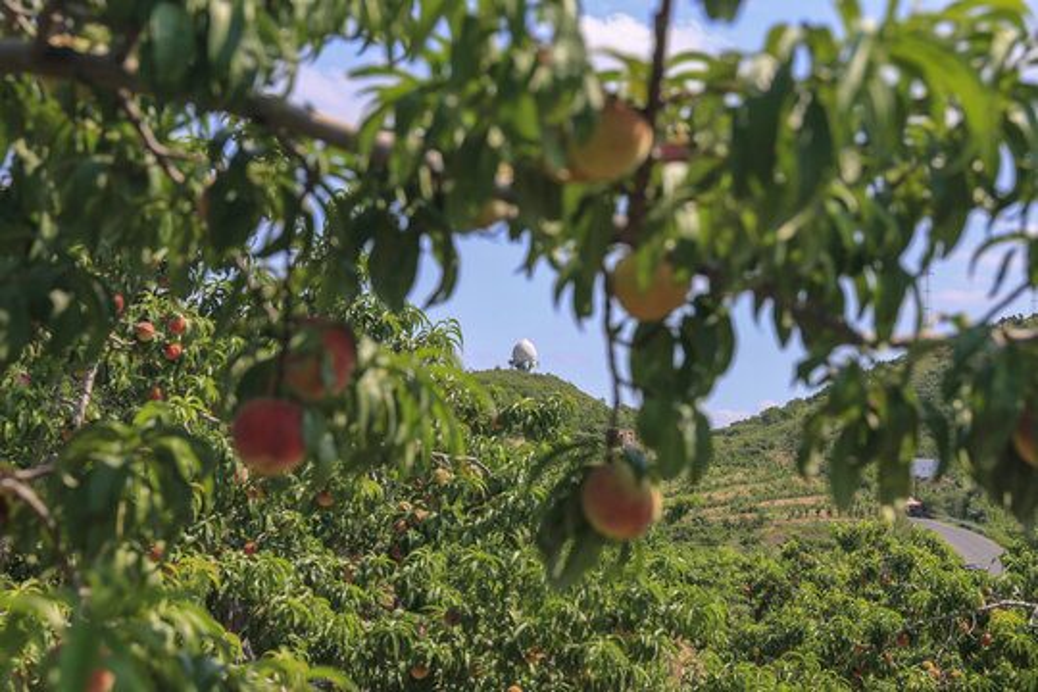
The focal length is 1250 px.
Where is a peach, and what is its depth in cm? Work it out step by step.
Location: (612, 145)
Edges: (571, 179), (641, 116)
Size in the image = √((641 - 571)² + (179 - 116)²) = 94 px
Physical size ≈ 7.4 cm
Depth = focal length · physical size / size in the image = 1250 · 7.4 / 94 = 98.4 cm
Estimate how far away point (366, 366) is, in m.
1.023
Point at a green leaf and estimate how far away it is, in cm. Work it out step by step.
Location: (395, 266)
Edges: (391, 308), (396, 231)
Size in the image = √((396 - 391)² + (308 - 231)²) = 77 px
Physical size ≈ 6.3 cm
Depth = focal length · physical size / size in the image = 1250 · 6.3 / 77 = 102.3 cm
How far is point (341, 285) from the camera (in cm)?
104.0
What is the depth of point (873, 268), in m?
1.011
